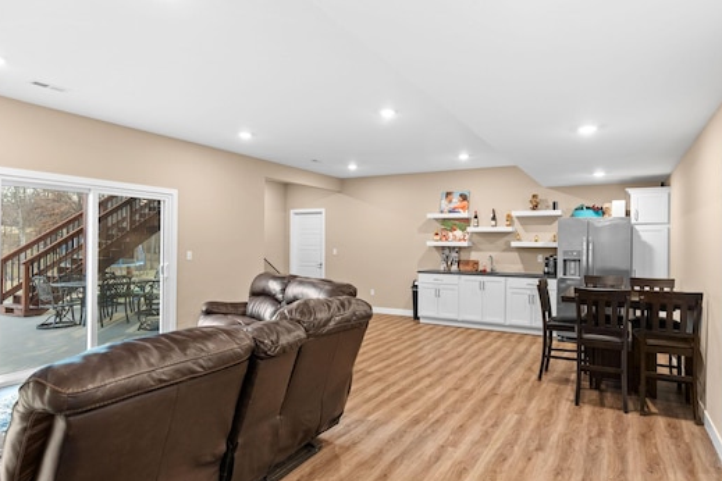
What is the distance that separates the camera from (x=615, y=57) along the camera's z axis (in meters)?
2.46

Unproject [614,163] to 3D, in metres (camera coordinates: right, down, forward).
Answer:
(3.12, -0.95, 5.36)

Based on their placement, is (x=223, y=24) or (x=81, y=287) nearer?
(x=223, y=24)

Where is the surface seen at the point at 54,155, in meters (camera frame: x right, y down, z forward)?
(-3.03, -0.84, 4.73)

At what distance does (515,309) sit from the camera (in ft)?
21.7

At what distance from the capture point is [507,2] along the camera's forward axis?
1.96 meters

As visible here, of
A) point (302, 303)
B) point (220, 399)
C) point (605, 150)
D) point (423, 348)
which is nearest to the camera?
point (220, 399)

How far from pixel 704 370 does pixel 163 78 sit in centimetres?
487

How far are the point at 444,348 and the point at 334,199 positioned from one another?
14.8ft

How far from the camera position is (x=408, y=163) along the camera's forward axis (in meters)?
7.38

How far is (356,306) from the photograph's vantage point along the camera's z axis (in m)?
2.80

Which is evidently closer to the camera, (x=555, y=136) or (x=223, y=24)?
(x=223, y=24)

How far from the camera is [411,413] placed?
11.4 feet

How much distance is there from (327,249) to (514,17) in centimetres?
750

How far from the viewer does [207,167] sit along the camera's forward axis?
6.31 meters

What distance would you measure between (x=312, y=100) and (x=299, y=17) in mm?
1534

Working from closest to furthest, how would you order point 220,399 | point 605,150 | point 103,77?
point 220,399, point 103,77, point 605,150

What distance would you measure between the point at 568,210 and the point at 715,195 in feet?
14.0

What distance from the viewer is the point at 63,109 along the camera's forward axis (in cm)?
473

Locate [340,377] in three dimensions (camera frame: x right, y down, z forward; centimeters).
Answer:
(-13, 90, 291)

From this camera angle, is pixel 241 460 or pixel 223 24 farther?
pixel 223 24

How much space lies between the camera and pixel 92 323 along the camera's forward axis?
505 centimetres

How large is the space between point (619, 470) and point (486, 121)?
2.74 metres
